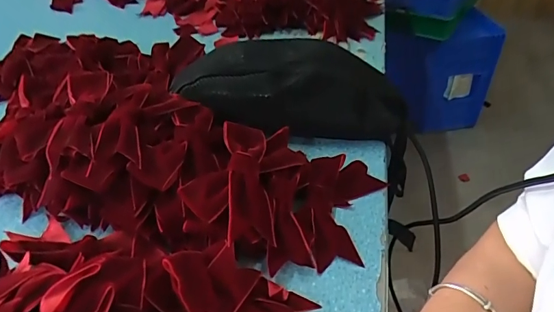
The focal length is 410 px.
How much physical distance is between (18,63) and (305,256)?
0.47m

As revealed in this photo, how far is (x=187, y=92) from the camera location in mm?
472

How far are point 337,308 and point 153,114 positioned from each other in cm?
24.1

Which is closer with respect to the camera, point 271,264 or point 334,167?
point 271,264

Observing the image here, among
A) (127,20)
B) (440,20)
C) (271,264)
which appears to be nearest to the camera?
(271,264)

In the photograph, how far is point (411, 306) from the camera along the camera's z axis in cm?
89.4

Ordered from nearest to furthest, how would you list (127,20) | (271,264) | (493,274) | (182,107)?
(493,274) < (271,264) < (182,107) < (127,20)

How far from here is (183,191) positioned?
338mm

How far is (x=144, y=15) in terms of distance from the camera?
0.75 meters

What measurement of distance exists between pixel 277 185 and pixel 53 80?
13.71 inches

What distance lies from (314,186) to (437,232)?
0.16 m

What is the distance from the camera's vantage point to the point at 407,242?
601 mm

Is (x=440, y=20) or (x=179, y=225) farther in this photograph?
(x=440, y=20)

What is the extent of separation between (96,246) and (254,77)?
0.23 metres

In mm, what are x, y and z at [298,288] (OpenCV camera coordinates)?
(18, 111, 349)

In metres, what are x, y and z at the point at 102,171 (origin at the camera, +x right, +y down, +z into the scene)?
(-0.147, 0.013, 0.356)

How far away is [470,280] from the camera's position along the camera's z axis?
0.957ft

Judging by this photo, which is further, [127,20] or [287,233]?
[127,20]

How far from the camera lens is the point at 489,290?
28.1 cm

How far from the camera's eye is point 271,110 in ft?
1.51

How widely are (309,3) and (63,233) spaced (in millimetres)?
487

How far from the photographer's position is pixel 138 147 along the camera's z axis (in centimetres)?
35.6

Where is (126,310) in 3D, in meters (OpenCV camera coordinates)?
(-0.103, 0.106, 0.290)
